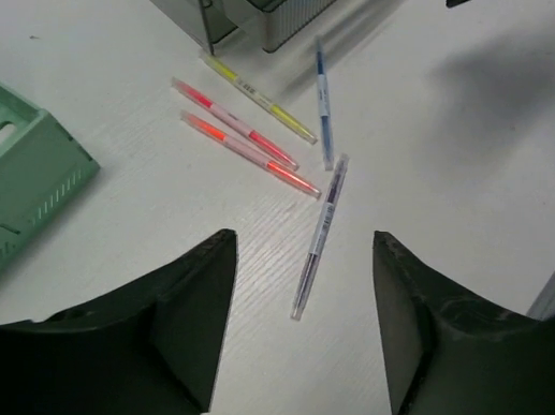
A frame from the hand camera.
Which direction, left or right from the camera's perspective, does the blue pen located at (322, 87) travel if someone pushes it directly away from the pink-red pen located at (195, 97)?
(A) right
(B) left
(A)

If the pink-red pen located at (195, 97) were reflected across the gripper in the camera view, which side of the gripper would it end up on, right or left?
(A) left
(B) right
(B)

